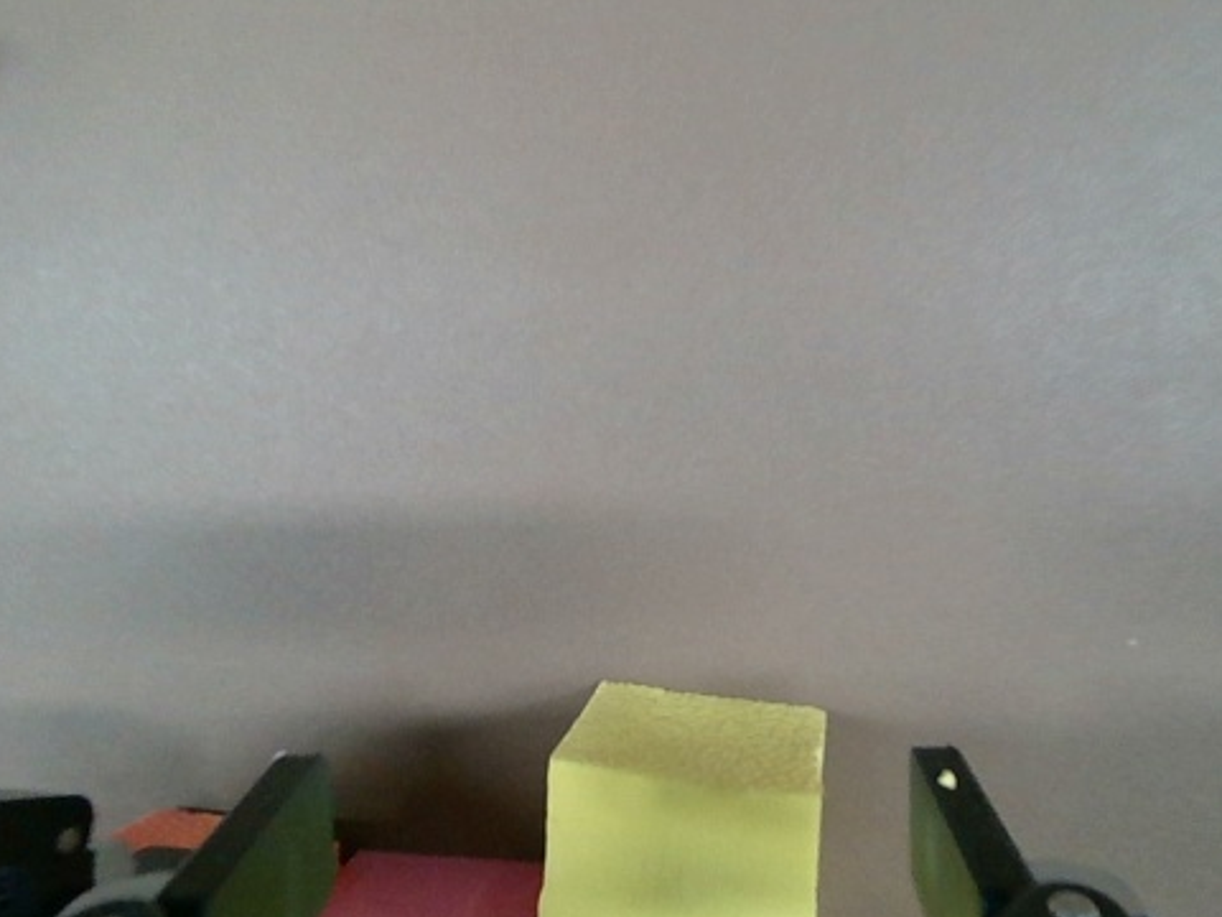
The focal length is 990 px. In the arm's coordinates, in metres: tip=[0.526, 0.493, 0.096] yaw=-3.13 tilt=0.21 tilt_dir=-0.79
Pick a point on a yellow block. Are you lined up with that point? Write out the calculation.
Yellow block: pixel (686, 846)
Where the gripper would land: (696, 642)
Error right in the image ≈ 0.006 m
Error up in the image ≈ -0.028 m
Image right, in the arm's axes = (cos(yaw), sin(yaw)) = (cos(-3.13), sin(-3.13)) = (-1.000, -0.012)
Image up, in the arm's axes = (-sin(yaw), cos(yaw)) = (0.012, -1.000)
Move = error right × image right + error up × image up = 0.006 × (-1.000, -0.012) + (-0.028) × (0.012, -1.000) = (-0.006, 0.028) m
Target = tip + move = (0.526, 0.493) + (-0.006, 0.028) = (0.520, 0.521) m
Length of the move = √((-0.006)² + 0.028²) = 0.029 m
Lined up (within 0.02 m)? 0.029 ≥ 0.02, so no
